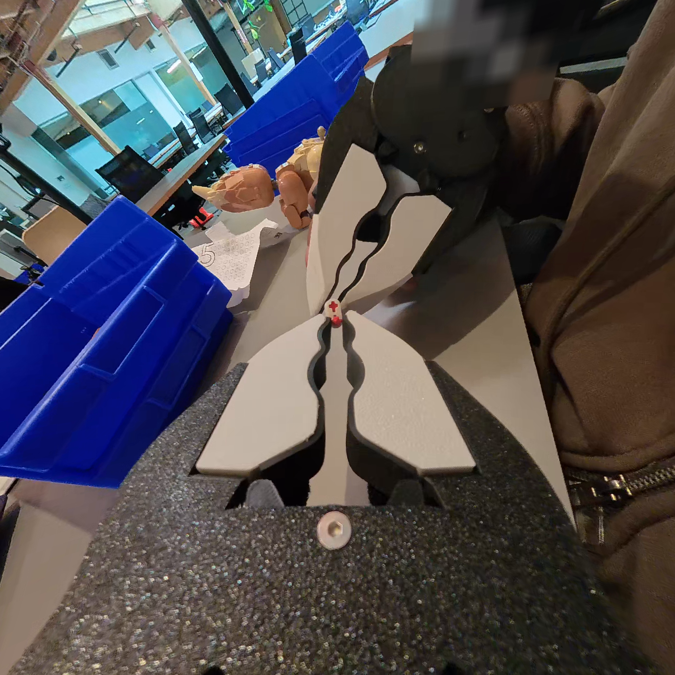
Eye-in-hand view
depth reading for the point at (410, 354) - 10 cm
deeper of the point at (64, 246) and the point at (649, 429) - the point at (64, 246)
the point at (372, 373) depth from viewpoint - 9 cm
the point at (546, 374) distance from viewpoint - 15 cm
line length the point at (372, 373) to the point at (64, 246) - 218 cm
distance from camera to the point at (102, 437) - 20 cm
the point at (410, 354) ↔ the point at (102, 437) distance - 23 cm
